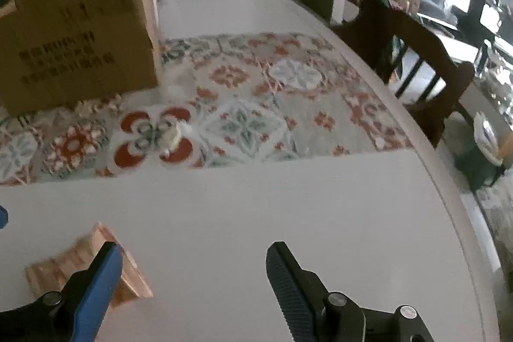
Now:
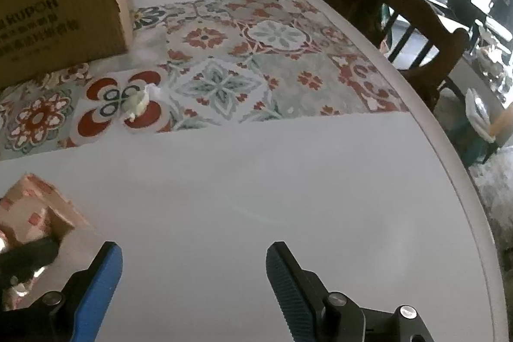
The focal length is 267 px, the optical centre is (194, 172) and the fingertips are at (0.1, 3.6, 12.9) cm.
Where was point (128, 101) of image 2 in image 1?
[162, 137]
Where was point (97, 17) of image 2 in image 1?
[131, 53]
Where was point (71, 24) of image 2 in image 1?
[106, 58]
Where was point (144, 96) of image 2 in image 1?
[177, 133]
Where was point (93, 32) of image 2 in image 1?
[126, 66]
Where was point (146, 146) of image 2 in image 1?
[179, 180]
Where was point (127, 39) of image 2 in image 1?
[158, 74]
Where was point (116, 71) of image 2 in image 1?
[148, 105]
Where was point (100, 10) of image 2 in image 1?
[134, 46]
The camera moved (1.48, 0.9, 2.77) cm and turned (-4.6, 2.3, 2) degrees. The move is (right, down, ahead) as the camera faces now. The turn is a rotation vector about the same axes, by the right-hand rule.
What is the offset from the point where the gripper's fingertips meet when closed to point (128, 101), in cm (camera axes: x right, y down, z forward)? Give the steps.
Match in image 1: (162, 137)
Lens distortion: too large to triangulate
Depth ≈ 22.1 cm
Right of the camera ≈ -5.7 cm
Down from the camera ≈ -6.2 cm
Offset = (right, down, depth) - fingertips = (-5.7, -6.2, 22.1) - (0.1, 3.6, 12.9) = (-5.8, -9.8, 9.2) cm
If I closed now, would that point be between the fingertips? no
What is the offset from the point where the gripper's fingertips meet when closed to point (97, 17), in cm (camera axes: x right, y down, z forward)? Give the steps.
Match in image 1: (131, 53)
Lens distortion: too large to triangulate
Depth ≈ 23.2 cm
Right of the camera ≈ -10.2 cm
Down from the camera ≈ -16.3 cm
Offset = (right, down, depth) - fingertips = (-10.2, -16.3, 23.2) - (0.1, 3.6, 12.9) = (-10.3, -19.9, 10.3) cm
If I closed now, would that point be between the fingertips? no
